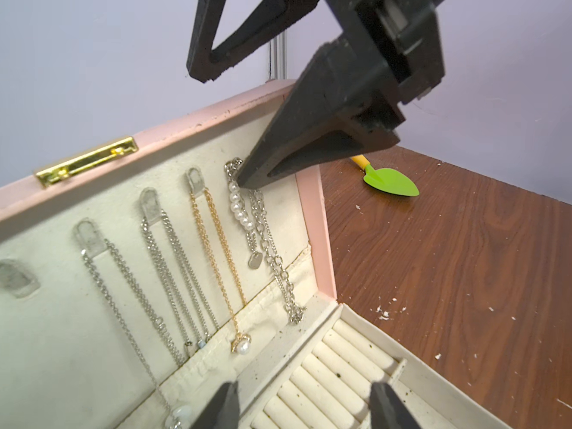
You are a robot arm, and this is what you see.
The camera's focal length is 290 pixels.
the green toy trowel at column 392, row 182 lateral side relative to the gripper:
Right.
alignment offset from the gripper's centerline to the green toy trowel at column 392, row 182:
Right 6.2 in and down 3.3 in.
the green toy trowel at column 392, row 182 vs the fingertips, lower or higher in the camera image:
Higher.
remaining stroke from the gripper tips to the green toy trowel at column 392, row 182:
16.1 in.
